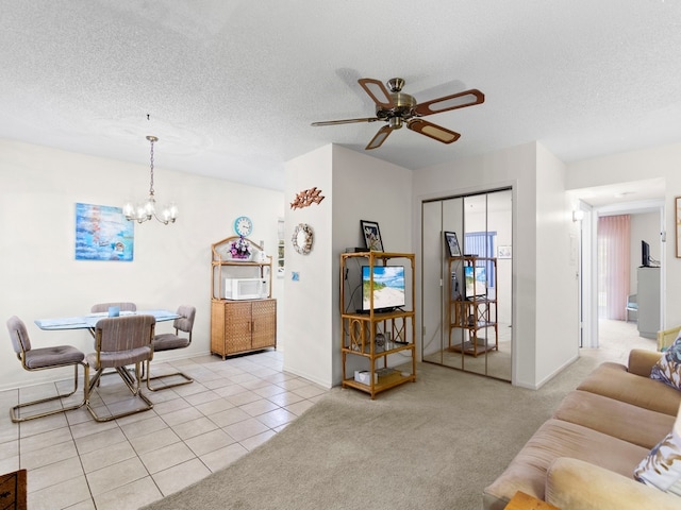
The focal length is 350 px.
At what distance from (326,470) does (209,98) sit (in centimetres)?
283

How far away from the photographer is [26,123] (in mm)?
3307

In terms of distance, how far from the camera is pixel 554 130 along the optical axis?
3.42m

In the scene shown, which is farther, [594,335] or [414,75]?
[594,335]

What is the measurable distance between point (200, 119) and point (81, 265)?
250 centimetres

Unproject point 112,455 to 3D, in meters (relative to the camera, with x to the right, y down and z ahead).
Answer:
(-1.58, 1.39, 2.46)

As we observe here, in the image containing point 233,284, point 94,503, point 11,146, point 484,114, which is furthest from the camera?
point 233,284

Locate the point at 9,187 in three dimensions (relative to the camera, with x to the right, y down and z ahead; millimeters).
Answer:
(-3538, -721, 3783)

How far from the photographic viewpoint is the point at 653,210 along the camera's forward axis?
736 cm

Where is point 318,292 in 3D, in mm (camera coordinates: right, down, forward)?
(-247, 428, 4012)

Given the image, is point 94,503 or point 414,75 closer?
point 94,503

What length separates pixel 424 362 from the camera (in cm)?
480

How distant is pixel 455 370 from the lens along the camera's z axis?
14.5 ft

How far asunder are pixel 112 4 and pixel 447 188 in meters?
3.76

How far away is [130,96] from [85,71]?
348mm

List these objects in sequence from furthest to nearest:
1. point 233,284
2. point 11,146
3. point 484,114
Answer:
1. point 233,284
2. point 11,146
3. point 484,114

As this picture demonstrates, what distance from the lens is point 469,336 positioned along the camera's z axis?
4.62 m

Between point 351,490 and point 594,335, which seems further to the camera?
point 594,335

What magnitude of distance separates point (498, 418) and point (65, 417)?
3.72 meters

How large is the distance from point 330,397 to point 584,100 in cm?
341

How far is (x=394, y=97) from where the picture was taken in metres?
2.35

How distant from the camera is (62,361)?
3184 mm

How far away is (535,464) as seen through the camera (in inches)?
59.0
